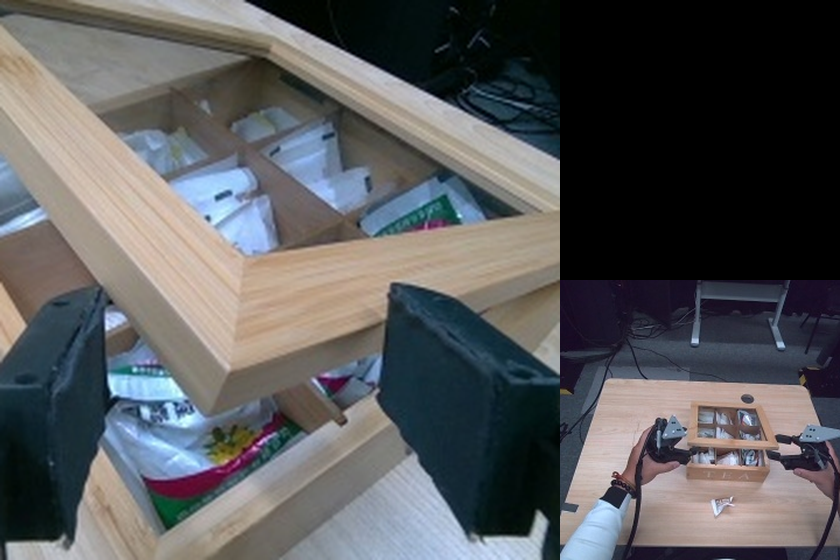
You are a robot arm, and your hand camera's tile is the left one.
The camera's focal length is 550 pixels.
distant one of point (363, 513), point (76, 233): point (363, 513)
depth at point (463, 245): 18 centimeters
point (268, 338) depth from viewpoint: 9 centimeters
